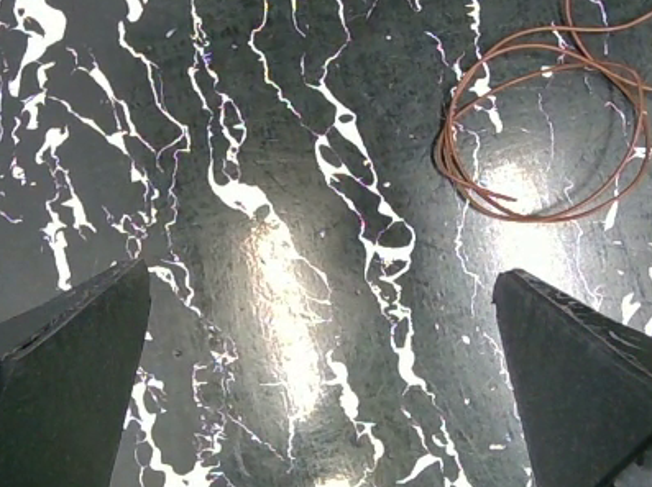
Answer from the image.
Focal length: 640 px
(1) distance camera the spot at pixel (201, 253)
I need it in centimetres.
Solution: 32.2 cm
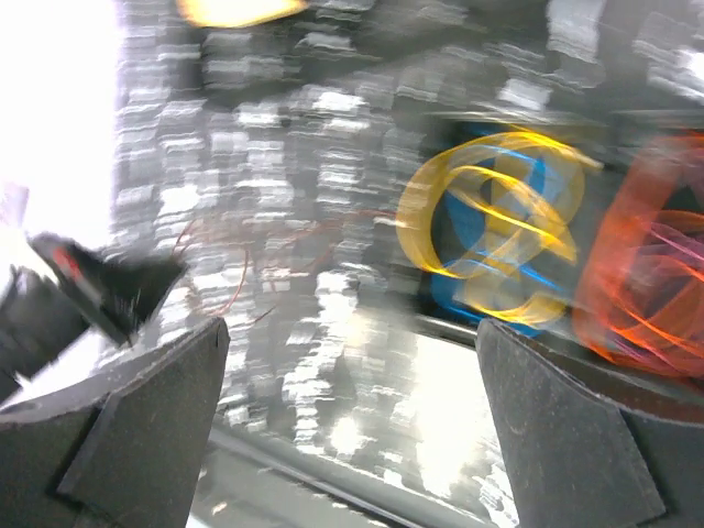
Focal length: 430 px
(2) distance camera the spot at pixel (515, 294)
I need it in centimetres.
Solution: 35.6 cm
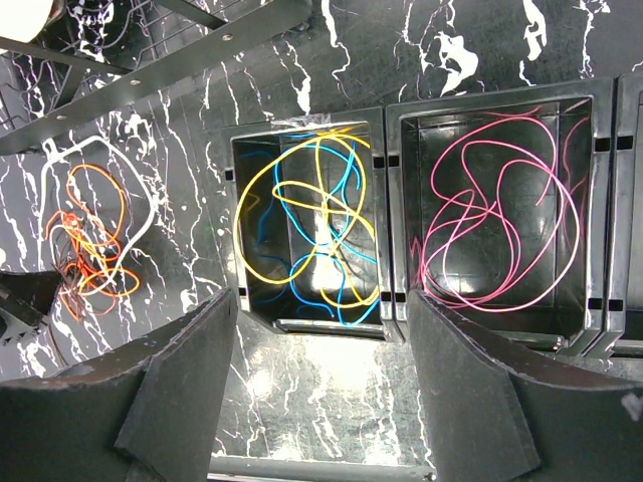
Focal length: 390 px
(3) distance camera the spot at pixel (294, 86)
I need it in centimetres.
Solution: 33.9 cm
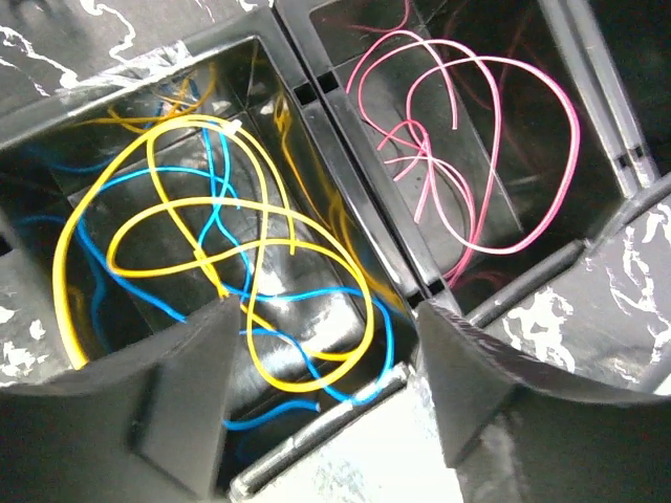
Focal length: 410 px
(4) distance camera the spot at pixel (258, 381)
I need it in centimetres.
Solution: 22.3 cm
